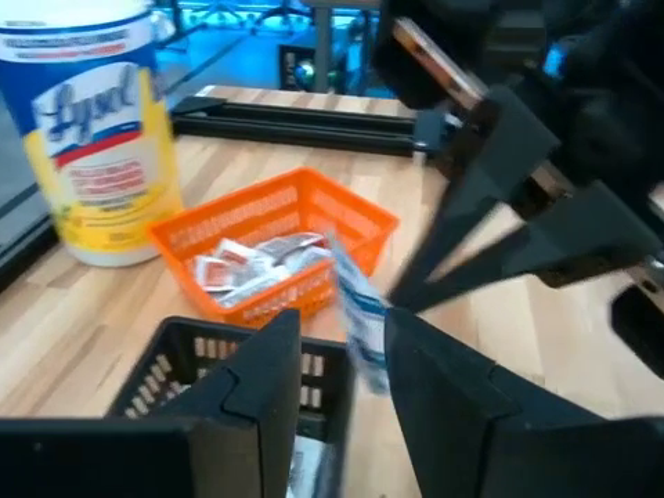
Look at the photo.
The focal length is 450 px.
Which is farther from the tips of the gripper's fingers, the black basket near <192, 343> or the orange basket near <296, 202>? Answer: The orange basket
As the image shows it, is the black basket near <192, 343> left or right of the white bottle? Answer: Right
In the wrist camera image, which vertical direction is the orange basket near <296, 202> from the white bottle? Reply with down or up. Answer: Down
With respect to the camera, is the white bottle moved farther or closer when it's brought to the orange basket near <296, 202>? Answer: Farther
